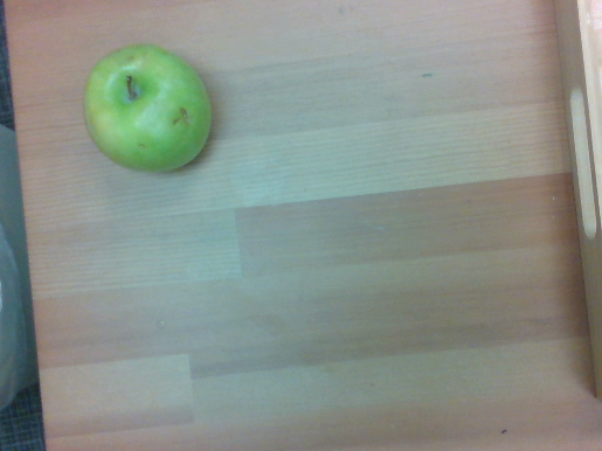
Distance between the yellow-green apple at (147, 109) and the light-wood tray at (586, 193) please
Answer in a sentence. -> Taking depth into account, the yellow-green apple at (147, 109) and the light-wood tray at (586, 193) are 10.0 inches apart.
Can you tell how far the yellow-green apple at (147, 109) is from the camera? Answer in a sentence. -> From the viewpoint of this photo, the yellow-green apple at (147, 109) is 15.3 inches away.
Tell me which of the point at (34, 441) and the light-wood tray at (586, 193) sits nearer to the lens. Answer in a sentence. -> Comparing the point at (34, 441) and the light-wood tray at (586, 193), the smaller distance from the camera belongs to the light-wood tray at (586, 193).
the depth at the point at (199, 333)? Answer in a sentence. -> The camera sees the point at (199, 333) at a depth of 17.4 inches.
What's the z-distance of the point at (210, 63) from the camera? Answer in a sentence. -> The range from the camera to the point at (210, 63) is 17.6 inches.
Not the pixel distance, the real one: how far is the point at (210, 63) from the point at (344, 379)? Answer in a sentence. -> distance from the point at (210, 63) to the point at (344, 379) is roughly 8.4 inches
